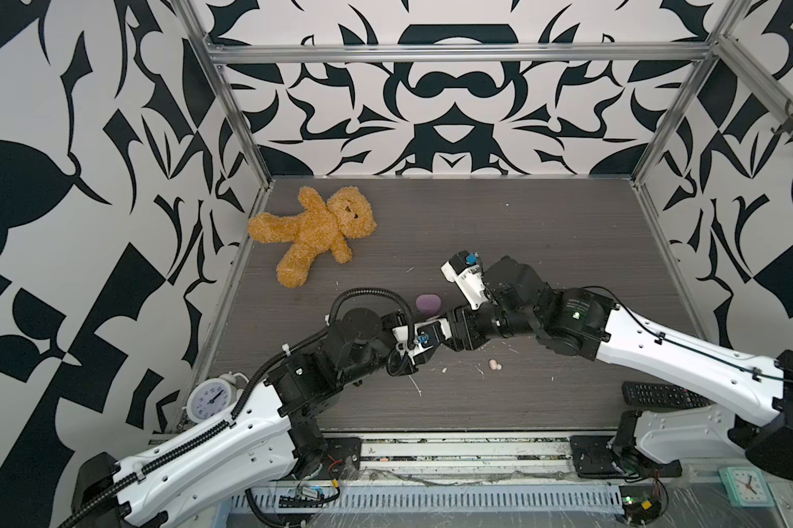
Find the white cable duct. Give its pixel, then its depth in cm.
(423, 497), 71.7 cm
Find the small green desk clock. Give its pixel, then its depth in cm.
(744, 487), 71.1 cm
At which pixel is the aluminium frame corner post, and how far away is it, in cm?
(708, 62), 96.0 cm
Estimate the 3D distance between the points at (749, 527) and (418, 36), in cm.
116.9
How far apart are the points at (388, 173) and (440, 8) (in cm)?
53.1
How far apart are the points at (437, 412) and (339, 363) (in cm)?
36.1
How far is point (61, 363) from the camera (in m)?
0.589
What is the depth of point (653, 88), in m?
1.050
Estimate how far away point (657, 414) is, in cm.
63.7
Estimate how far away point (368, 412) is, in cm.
81.6
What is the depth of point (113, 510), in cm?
40.8
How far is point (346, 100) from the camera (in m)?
1.072
